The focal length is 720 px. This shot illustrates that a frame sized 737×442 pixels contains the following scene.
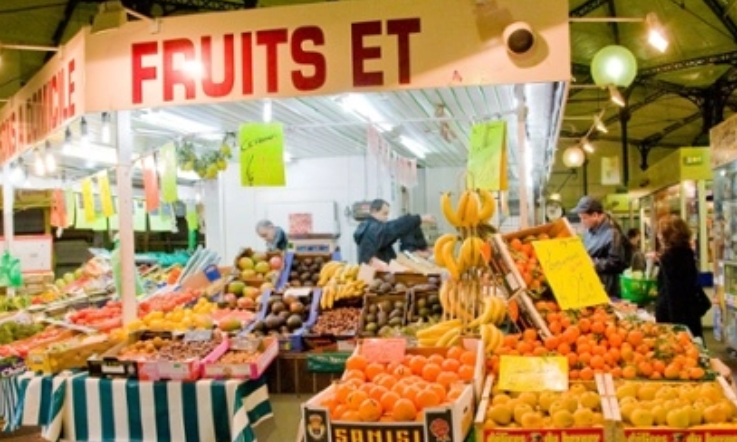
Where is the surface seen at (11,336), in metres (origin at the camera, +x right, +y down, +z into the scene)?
(-3.27, 1.06, 6.65)

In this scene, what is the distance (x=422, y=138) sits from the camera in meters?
10.4

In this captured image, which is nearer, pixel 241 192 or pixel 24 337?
pixel 24 337

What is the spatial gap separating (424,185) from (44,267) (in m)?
7.42

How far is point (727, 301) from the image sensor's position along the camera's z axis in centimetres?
974

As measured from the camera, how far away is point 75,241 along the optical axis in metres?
17.9

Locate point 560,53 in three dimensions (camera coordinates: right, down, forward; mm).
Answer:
(1187, -1032, 4471)

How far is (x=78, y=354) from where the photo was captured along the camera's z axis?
5.00 metres

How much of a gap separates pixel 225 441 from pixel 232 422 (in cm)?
17

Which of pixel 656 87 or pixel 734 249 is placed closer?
pixel 734 249

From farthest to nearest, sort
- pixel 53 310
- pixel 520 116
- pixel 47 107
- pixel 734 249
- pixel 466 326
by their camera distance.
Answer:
1. pixel 734 249
2. pixel 53 310
3. pixel 47 107
4. pixel 520 116
5. pixel 466 326

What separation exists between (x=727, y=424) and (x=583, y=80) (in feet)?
62.0

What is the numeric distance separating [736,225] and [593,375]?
7.28 metres

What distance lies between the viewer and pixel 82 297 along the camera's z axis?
824cm

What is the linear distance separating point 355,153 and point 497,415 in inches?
358

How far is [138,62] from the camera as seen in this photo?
17.2ft

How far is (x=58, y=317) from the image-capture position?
24.6ft

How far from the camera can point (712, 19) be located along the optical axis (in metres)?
15.5

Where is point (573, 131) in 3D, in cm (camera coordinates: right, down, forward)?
(760, -332, 2669)

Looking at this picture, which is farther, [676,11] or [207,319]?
[676,11]

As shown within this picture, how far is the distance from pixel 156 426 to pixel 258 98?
7.40 ft

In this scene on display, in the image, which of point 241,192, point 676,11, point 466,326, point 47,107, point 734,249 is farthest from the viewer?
point 676,11

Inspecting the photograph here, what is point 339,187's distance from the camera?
39.9ft
